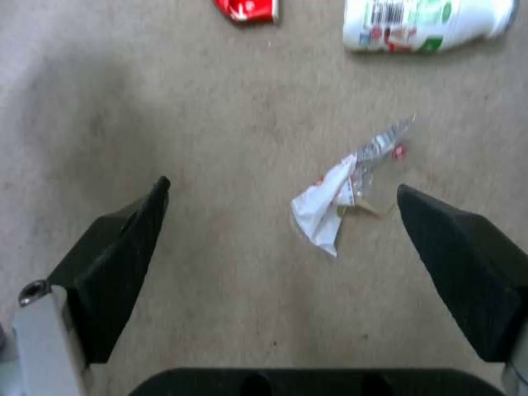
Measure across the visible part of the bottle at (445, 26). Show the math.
Real size ≈ 13.8 cm
Endpoints: (344, 26), (509, 26)
Apparent size = 509 - 344 = 165 px
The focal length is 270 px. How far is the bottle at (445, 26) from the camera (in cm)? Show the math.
Depth = focal length × real size / apparent size = 270 × 13.8 / 165 = 22.6 cm
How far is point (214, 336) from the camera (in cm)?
23.1
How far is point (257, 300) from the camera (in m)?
0.231
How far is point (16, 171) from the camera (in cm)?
31.4
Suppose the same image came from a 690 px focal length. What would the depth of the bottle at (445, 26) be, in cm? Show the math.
Depth = focal length × real size / apparent size = 690 × 13.8 / 165 = 57.7 cm
